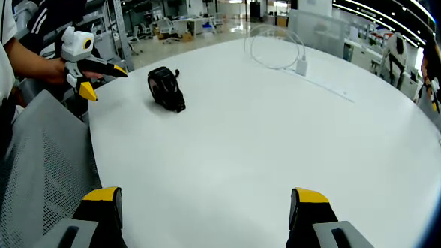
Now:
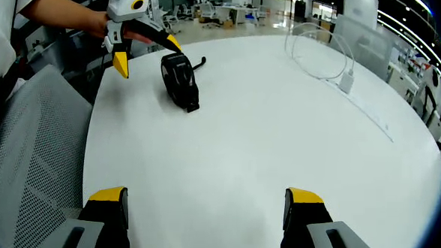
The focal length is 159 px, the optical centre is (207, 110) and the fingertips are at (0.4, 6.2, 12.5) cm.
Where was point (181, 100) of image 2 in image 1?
[170, 104]
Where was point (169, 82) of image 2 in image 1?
[158, 91]
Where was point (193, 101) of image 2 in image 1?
[180, 103]
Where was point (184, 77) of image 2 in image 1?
[171, 84]
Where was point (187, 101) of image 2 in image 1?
[176, 104]
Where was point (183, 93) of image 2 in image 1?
[171, 98]
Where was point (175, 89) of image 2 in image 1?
[164, 96]
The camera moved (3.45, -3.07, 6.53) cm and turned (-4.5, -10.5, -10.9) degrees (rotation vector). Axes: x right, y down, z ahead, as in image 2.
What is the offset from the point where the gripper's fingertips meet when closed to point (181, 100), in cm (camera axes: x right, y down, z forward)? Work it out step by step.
Match in image 1: (170, 104)
Lens distortion: small
Without the rotation = (170, 104) rotated by (4.5, 10.5, 10.9) degrees = (202, 88)
Disparity in x = 202 - 181 = 21 px
Pixels from centre = 202 - 207 = -5 px
Depth = (focal length * move right - pixels from centre * move ahead) / disparity = (159 * 3.45 - (-5) * 6.53) / 21 = (548.55 - (-32.65)) / 21 = 581.2 / 21 = 27.7 cm
Right of the camera = (x - centre x) * depth / focal length = (181 - 207) * 27.7 / 159 = -4.5 cm
Down from the camera = (y - centre y) * depth / focal length = (100 - 110) * 27.7 / 159 = -1.7 cm
Offset = (right, down, depth) - fingertips = (-4.5, -1.7, 27.7) - (0.4, 6.2, 12.5) = (-4.9, -7.9, 15.2) cm
Is that point where the fingertips would close? no
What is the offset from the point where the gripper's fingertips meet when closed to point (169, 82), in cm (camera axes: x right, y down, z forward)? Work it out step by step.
Match in image 1: (158, 91)
Lens distortion: small
Without the rotation = (158, 91) rotated by (4.5, 10.5, 10.9) degrees = (193, 73)
Disparity in x = 193 - 169 = 24 px
Pixels from centre = 193 - 207 = -14 px
Depth = (focal length * move right - pixels from centre * move ahead) / disparity = (159 * 3.45 - (-14) * 6.53) / 24 = (548.55 - (-91.42)) / 24 = 639.97 / 24 = 26.7 cm
Right of the camera ~ -6.4 cm
Down from the camera ~ -4.9 cm
Offset = (right, down, depth) - fingertips = (-6.4, -4.9, 26.7) - (0.4, 6.2, 12.5) = (-6.8, -11.1, 14.2) cm
Is that point where the fingertips would close? no
